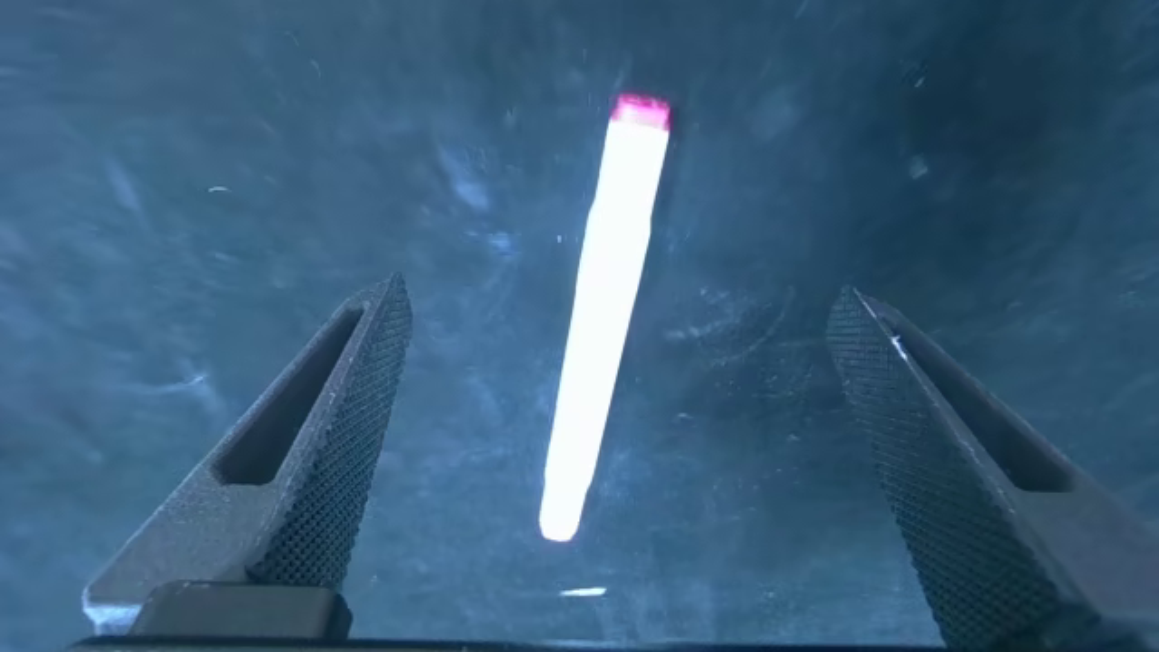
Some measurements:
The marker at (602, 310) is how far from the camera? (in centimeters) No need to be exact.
~17 centimeters.
